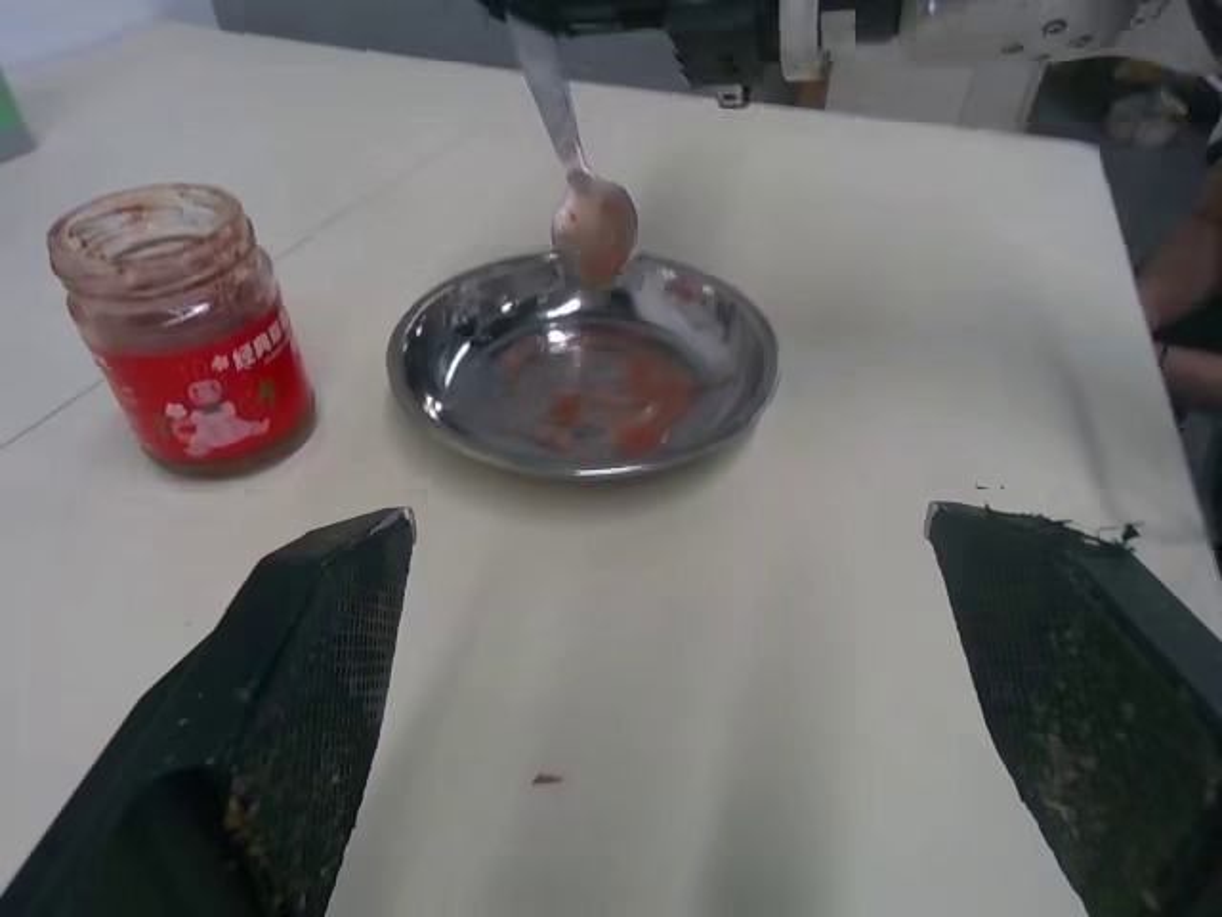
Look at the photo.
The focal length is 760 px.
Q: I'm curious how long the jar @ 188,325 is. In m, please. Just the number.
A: 0.092
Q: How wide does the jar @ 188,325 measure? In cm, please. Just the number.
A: 5.7
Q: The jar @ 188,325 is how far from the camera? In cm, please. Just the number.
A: 22.2
